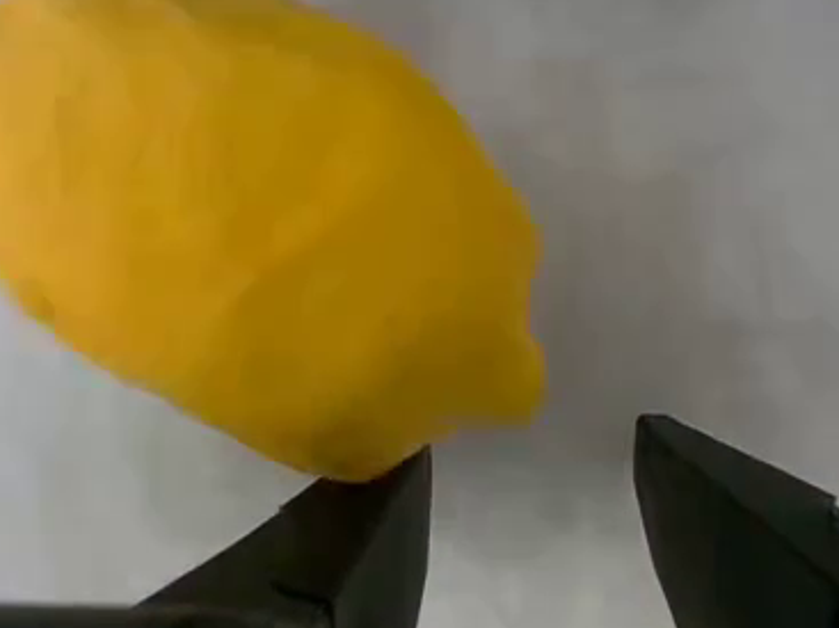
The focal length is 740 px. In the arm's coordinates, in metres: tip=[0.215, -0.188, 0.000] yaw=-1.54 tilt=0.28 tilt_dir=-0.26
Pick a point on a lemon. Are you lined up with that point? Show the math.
Lemon: pixel (241, 211)
Where the gripper would land: (526, 451)
Gap right in the image ≈ -0.033 m
Gap up in the image ≈ 0.033 m
Image right, in the arm's axes = (cos(yaw), sin(yaw)) = (cos(-1.54), sin(-1.54)) = (0.031, -1.000)
Image up, in the arm's axes = (-sin(yaw), cos(yaw)) = (1.000, 0.031)
Move = gap right × image right + gap up × image up = -0.033 × (0.031, -1.000) + 0.033 × (1.000, 0.031) = (0.032, 0.034) m
New position = tip + move = (0.215, -0.188) + (0.032, 0.034) = (0.247, -0.154) m
Distance to move = √(0.032² + 0.034²) = 0.047 m
Lined up (within 0.02 m)? 0.047 ≥ 0.02, so no
